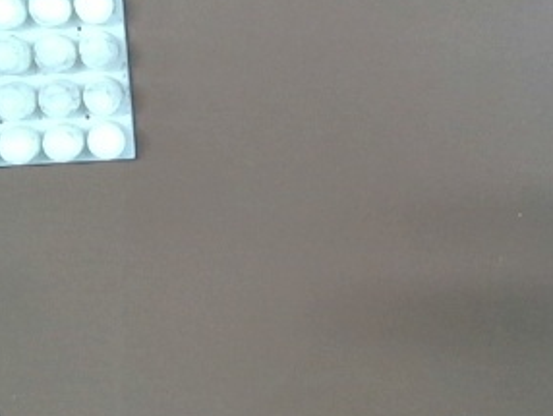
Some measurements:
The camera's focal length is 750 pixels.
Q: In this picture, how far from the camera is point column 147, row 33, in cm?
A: 53.5
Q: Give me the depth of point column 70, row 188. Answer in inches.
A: 22.0
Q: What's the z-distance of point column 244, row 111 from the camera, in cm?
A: 54.9
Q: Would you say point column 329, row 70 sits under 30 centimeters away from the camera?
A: no
